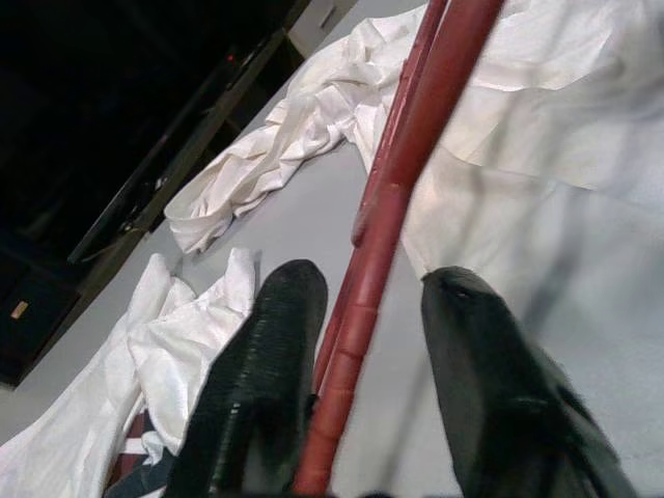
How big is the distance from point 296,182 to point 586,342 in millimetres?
330

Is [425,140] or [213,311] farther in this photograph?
[213,311]

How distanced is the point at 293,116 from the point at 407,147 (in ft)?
1.354

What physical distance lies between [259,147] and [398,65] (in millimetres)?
185

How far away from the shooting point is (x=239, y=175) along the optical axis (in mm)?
485

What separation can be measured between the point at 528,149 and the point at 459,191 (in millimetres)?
44

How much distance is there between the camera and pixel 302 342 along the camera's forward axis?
7.0 cm

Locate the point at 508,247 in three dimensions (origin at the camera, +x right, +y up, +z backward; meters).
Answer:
(0.081, 0.001, -0.200)

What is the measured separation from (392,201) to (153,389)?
30.0 cm

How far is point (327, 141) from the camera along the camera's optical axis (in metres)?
0.415

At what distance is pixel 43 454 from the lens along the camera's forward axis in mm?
456

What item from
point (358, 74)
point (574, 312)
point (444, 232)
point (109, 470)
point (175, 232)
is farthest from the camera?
point (175, 232)

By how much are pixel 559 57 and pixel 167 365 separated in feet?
1.092

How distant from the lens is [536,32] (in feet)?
0.843

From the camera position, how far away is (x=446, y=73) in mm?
64

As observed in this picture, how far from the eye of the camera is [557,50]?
23.3 centimetres

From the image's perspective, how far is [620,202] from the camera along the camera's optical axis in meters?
0.161

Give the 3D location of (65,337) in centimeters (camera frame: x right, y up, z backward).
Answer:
(-47.9, -15.7, -74.7)

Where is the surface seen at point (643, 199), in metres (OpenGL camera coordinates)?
(0.112, 0.018, -0.154)

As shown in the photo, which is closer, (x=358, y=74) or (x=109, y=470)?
(x=109, y=470)

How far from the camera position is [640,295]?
0.143 metres

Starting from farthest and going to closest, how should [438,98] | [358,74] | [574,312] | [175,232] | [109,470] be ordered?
[175,232]
[358,74]
[109,470]
[574,312]
[438,98]

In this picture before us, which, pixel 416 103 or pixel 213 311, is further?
pixel 213 311
